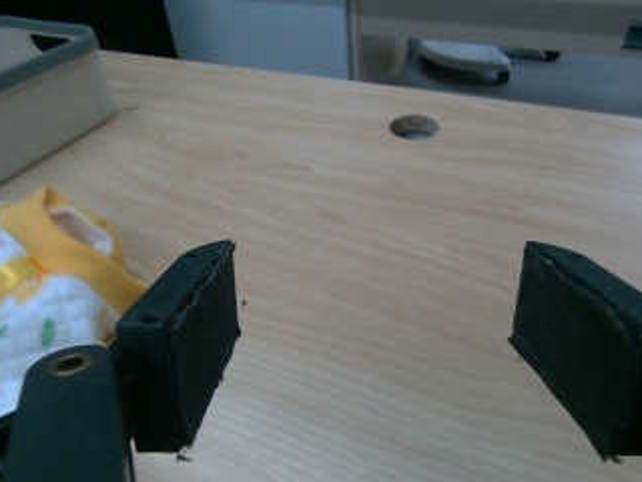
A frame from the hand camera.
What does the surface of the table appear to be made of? The surface appears to be made of light wood or a wood-effect laminate.
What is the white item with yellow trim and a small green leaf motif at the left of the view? It appears to be a small fabric item, such as a piece of baby clothing.
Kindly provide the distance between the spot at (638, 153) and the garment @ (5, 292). 0.470 m.
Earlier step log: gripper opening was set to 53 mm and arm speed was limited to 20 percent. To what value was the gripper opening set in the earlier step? The gripper opening was set to 53 mm.
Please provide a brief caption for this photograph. Open gripper above a tabletop
